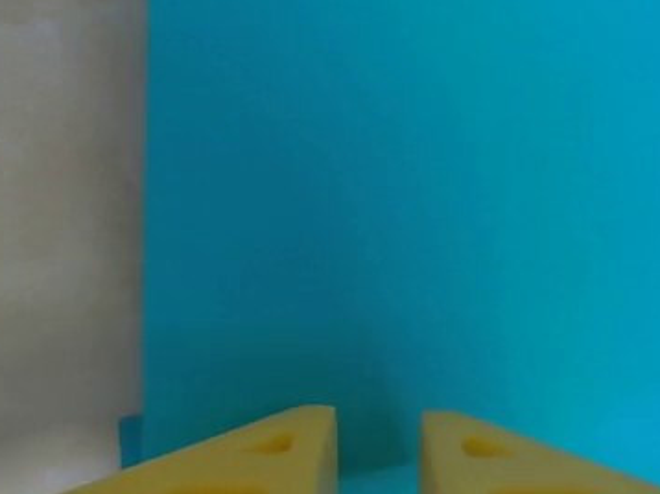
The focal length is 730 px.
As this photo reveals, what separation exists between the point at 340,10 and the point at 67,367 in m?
0.062

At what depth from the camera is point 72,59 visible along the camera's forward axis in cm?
9.6

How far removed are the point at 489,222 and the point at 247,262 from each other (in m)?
0.031

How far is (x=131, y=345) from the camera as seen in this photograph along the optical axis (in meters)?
0.108

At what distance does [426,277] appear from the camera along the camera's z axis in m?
0.093

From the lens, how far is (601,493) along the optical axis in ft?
0.228

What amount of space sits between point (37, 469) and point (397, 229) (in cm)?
6.2

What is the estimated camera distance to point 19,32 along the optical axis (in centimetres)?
9.4

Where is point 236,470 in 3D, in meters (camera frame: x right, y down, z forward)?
(-0.009, 0.022, 0.075)

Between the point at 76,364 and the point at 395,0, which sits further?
the point at 76,364

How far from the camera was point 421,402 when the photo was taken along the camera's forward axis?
9.6cm

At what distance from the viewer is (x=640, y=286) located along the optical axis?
103 millimetres

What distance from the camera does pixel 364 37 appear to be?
8.5 cm

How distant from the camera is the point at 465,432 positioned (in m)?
0.084

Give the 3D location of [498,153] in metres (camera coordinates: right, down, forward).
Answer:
(0.022, -0.012, 0.092)

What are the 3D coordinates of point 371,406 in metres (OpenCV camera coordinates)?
(0.005, 0.020, 0.094)

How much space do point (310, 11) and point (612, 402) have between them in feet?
0.229

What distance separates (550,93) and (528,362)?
0.036 meters
